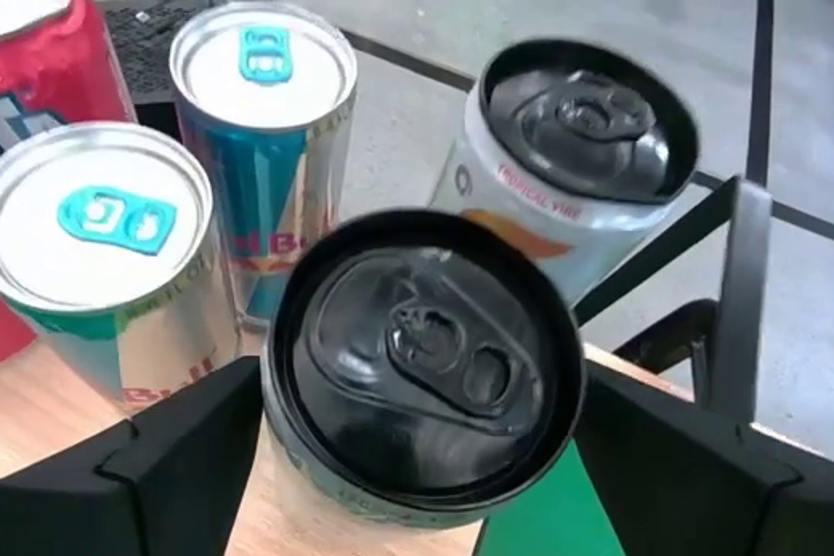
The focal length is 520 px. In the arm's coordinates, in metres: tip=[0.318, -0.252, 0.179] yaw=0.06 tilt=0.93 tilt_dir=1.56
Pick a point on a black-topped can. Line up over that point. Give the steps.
Black-topped can: pixel (422, 377)
Going straight down, the gripper lands at: (417, 378)
Error right in the image ≈ -0.003 m
Error up in the image ≈ -0.008 m
Image right, in the arm's axes = (cos(yaw), sin(yaw)) = (cos(0.06), sin(0.06)) = (0.998, 0.060)
Image up, in the arm's axes = (-sin(yaw), cos(yaw)) = (-0.060, 0.998)
Move = error right · image right + error up · image up = -0.003 · (0.998, 0.060) + (-0.008) · (-0.060, 0.998) = (-0.003, -0.008) m
Target = tip + move = (0.318, -0.252) + (-0.003, -0.008) = (0.315, -0.260) m
Length of the move = √((-0.003)² + (-0.008)²) = 0.009 m
Lined up before moving (within 0.02 m)? 0.009 < 0.02, so yes
